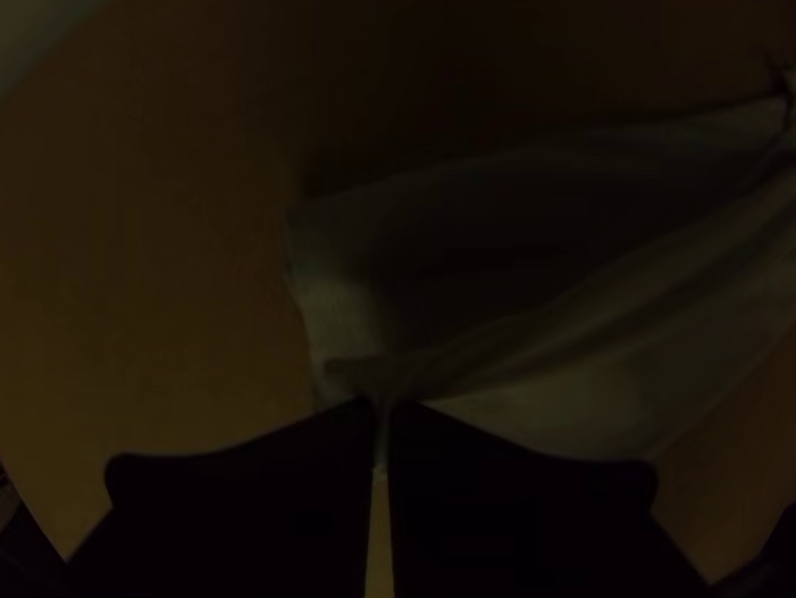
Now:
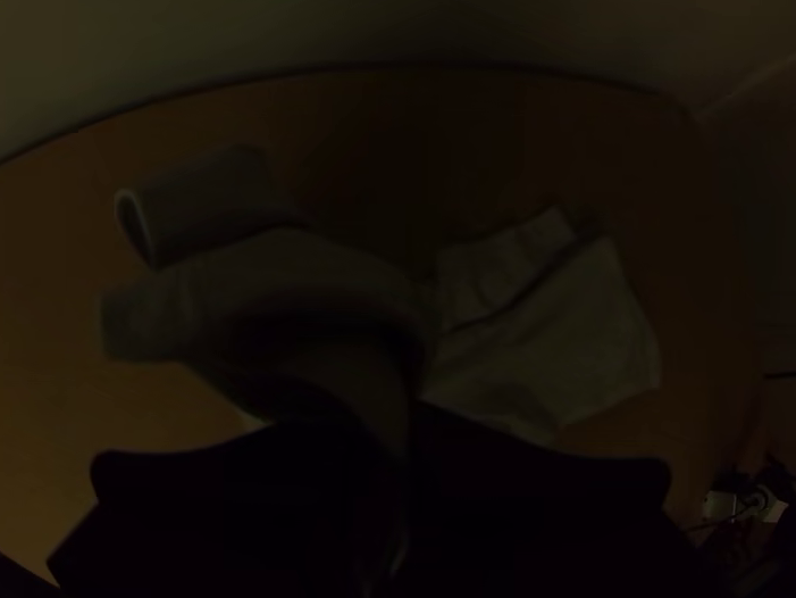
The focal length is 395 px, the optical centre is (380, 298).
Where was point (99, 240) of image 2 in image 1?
[166, 127]
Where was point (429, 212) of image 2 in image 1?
[643, 28]
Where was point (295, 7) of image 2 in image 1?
out of view
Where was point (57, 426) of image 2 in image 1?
[163, 445]
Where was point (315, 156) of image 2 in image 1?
out of view
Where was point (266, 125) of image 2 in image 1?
out of view
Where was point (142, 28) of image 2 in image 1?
out of view
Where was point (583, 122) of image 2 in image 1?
out of view
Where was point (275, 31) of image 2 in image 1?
out of view
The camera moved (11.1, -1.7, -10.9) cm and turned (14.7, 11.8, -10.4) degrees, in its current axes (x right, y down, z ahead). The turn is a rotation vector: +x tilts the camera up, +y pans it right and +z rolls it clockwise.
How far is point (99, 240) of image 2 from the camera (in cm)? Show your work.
In image 1: (166, 127)
Lens distortion: too large to triangulate
Estimated depth: about 26.8 cm
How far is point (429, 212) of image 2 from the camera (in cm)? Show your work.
In image 1: (643, 28)
Lens distortion: too large to triangulate
Estimated depth: about 34.4 cm
